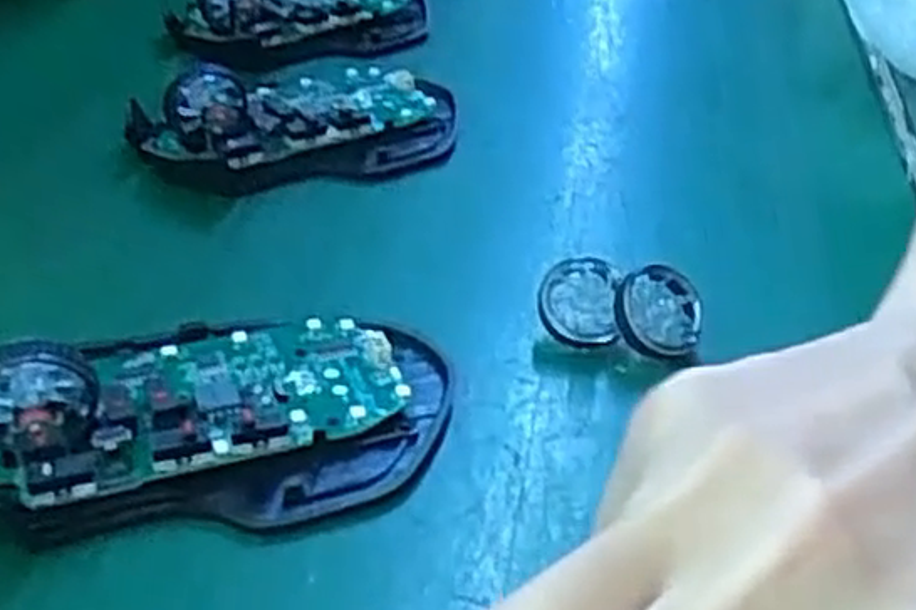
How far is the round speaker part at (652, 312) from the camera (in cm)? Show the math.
Endpoints: (657, 263), (657, 360)
True size ≈ 2.7 cm
Size in the image = 360 - 263 = 97 px
Focal length ≈ 1150 px
Depth = focal length × true size / size in the image = 1150 × 2.7 / 97 = 32.0 cm
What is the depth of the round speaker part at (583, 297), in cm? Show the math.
Endpoints: (579, 256), (579, 350)
True size ≈ 2.6 cm
Size in the image = 350 - 256 = 94 px
Depth = focal length × true size / size in the image = 1150 × 2.6 / 94 = 31.8 cm
